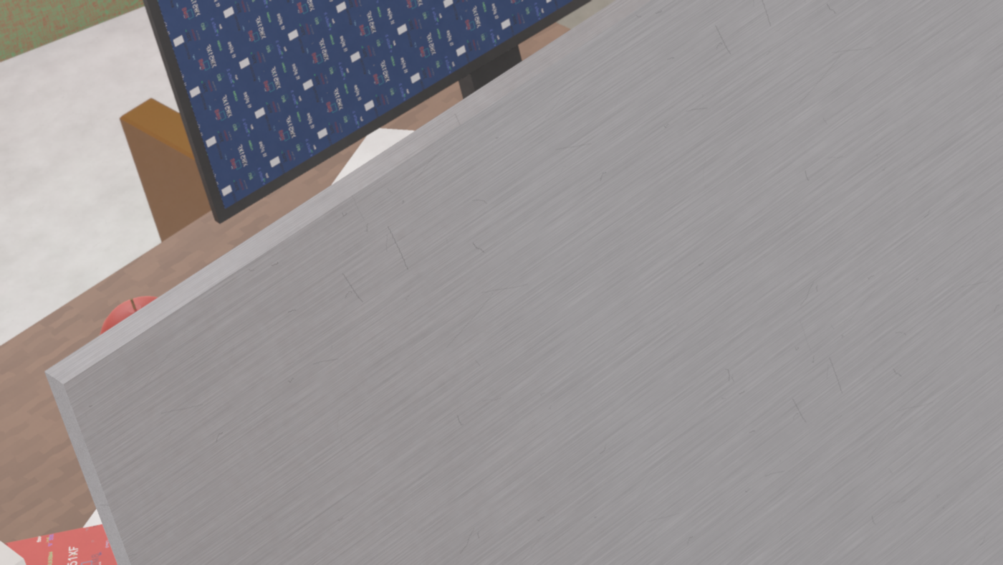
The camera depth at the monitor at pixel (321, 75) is 9.1 ft.
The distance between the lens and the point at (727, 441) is 7.2 ft.
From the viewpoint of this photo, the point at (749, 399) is 7.2 ft away.
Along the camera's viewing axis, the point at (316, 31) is 9.0 ft out.
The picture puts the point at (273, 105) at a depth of 9.0 ft.
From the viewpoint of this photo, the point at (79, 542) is 8.6 ft away.
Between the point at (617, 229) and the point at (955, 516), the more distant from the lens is the point at (955, 516).
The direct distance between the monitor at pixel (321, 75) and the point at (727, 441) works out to 2.3 ft.
